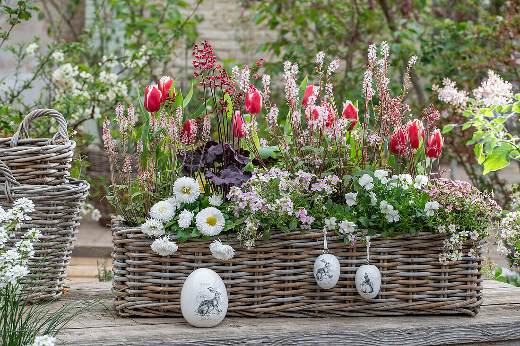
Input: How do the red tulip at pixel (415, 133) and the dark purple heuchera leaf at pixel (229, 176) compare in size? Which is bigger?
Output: dark purple heuchera leaf
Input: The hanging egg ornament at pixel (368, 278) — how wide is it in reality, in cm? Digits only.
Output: 4.1
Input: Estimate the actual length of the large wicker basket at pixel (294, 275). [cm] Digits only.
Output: 62.3
